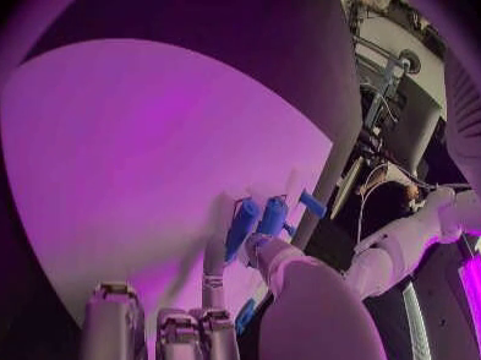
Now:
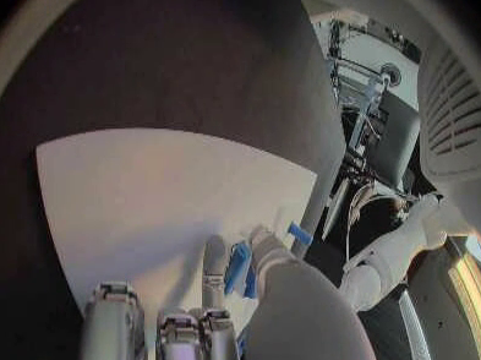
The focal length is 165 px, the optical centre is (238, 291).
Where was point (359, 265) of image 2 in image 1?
[371, 247]
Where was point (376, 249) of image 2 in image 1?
[389, 233]
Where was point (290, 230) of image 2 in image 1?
[302, 199]
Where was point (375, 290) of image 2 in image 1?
[386, 276]
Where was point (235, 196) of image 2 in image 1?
[246, 143]
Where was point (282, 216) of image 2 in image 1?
[294, 180]
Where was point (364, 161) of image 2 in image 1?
[380, 141]
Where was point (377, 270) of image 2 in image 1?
[390, 254]
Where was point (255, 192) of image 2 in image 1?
[268, 144]
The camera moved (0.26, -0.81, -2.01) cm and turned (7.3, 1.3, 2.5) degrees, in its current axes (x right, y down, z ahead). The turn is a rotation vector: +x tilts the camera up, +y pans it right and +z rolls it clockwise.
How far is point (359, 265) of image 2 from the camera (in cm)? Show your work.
Same point in image 1: (371, 247)
Lens distortion: too large to triangulate
Depth by eye ≈ 35.9 cm
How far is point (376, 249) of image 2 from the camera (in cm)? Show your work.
Same point in image 1: (389, 233)
Lens distortion: too large to triangulate
Depth by eye ≈ 33.2 cm
